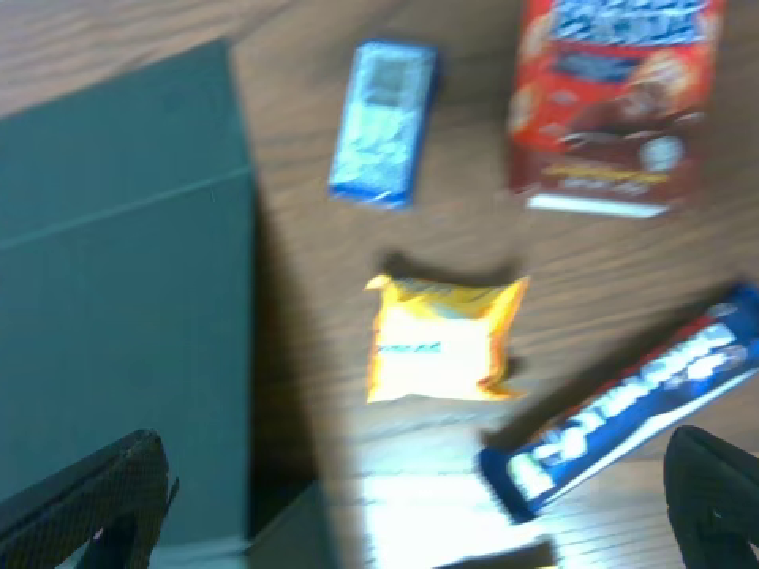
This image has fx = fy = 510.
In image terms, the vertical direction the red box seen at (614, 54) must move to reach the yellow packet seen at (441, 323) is down.
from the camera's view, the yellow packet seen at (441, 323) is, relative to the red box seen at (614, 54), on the left.
